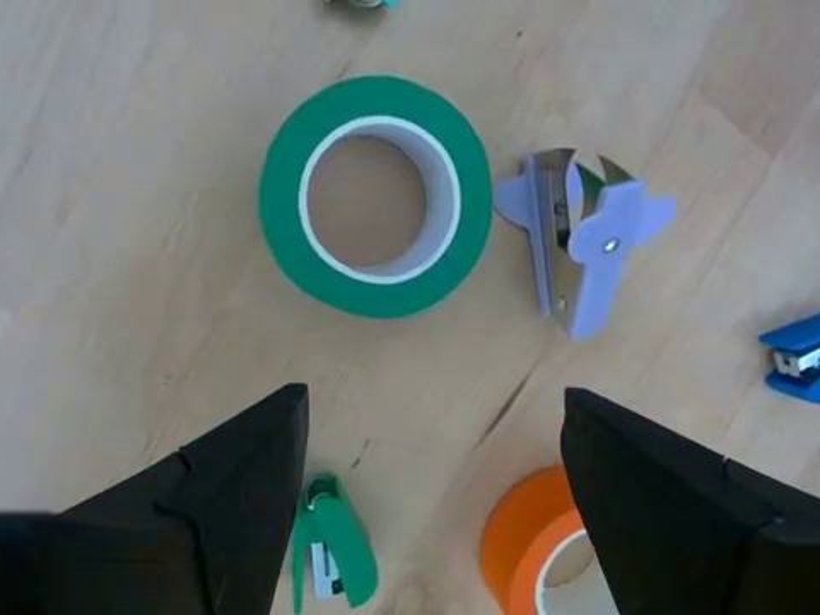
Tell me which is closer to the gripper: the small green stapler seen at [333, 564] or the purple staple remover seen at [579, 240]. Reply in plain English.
Looking at the small green stapler seen at [333, 564] and the purple staple remover seen at [579, 240], the one closer to the robot's fingers is the purple staple remover.
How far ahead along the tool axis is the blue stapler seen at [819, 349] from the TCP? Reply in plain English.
The along-axis distance from the fingertips to the blue stapler seen at [819, 349] works out to 8.5 centimeters.
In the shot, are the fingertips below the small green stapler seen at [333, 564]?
No.
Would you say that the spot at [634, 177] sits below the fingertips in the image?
No.
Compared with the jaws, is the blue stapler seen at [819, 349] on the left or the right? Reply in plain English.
Measured against the claw, the blue stapler seen at [819, 349] lies right.
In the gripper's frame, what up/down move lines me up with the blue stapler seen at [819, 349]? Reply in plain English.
The gripper's vertical error to the blue stapler seen at [819, 349], expressed in its own frame, is 2.4 centimeters down.
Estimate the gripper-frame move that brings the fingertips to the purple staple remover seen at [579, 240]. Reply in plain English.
The fingertips will meet the purple staple remover seen at [579, 240] after a gripper-frame move of 4.0 centimeters right, 2.5 centimeters up and 4.2 centimeters forward.
